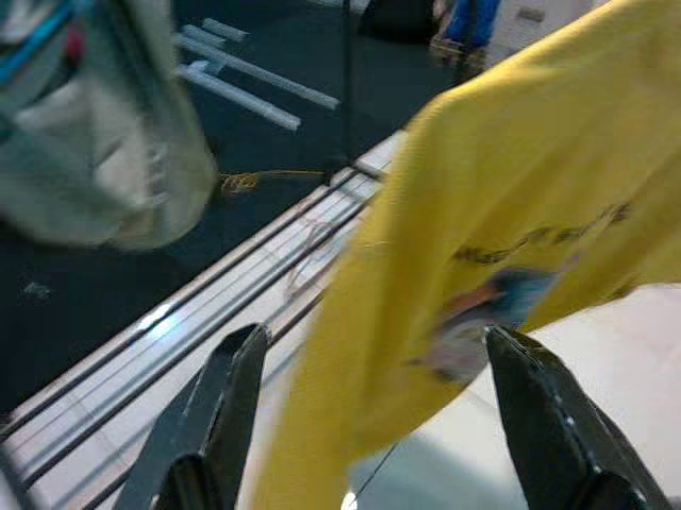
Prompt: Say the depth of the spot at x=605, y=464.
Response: Approx. 2.6 inches.

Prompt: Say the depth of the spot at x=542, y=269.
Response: Approx. 10.4 inches.

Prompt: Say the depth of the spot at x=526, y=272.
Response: Approx. 10.3 inches.

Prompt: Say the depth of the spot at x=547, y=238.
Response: Approx. 9.2 inches.

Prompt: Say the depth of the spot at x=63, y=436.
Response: Approx. 33.2 inches.

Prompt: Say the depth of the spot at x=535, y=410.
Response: Approx. 3.3 inches.

